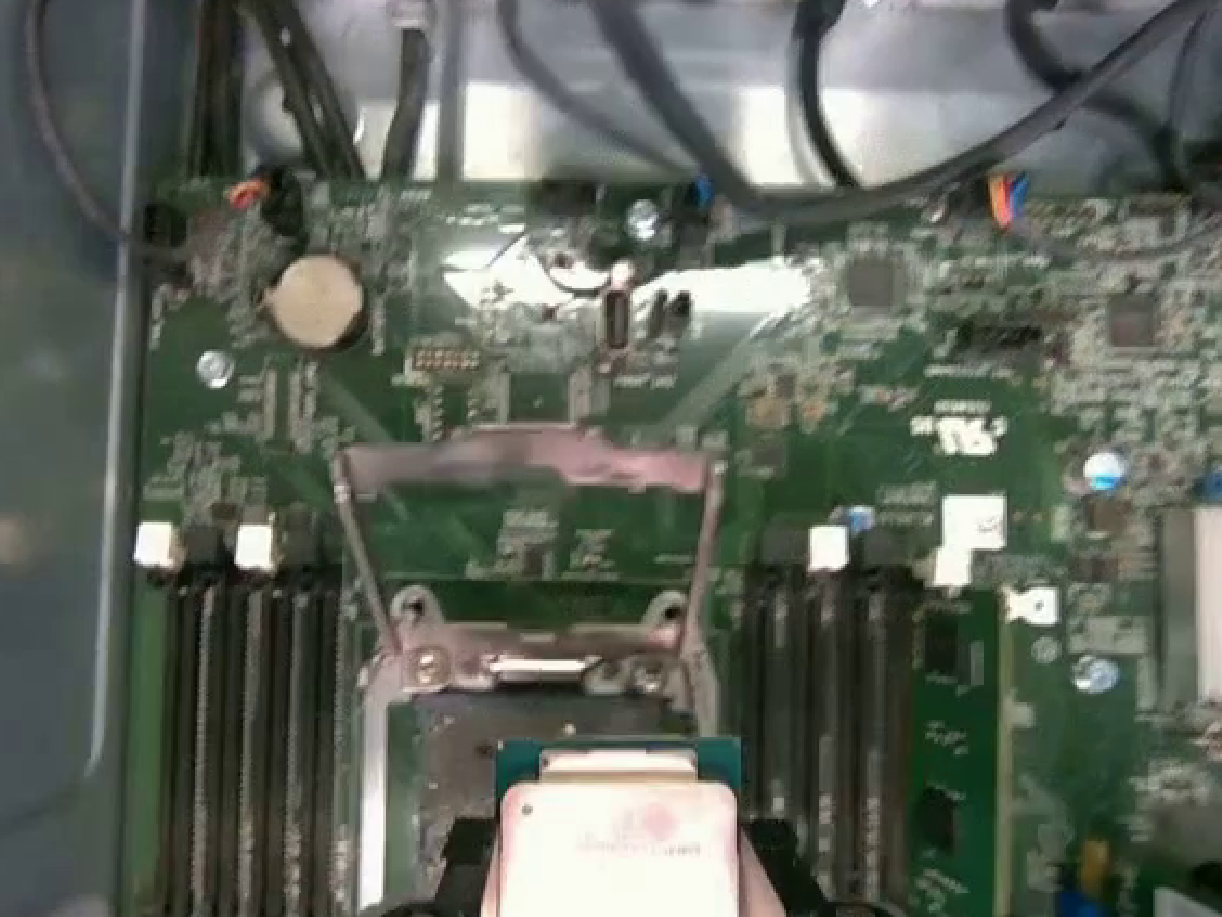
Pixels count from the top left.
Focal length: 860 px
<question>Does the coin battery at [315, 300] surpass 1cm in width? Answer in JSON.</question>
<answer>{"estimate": true}</answer>
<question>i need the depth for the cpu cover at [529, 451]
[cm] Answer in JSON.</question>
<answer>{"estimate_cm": 18.8}</answer>
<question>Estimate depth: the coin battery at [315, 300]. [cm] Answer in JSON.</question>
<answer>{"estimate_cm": 18.6}</answer>
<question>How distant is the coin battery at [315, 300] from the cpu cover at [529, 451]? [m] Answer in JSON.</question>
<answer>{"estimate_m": 0.057}</answer>
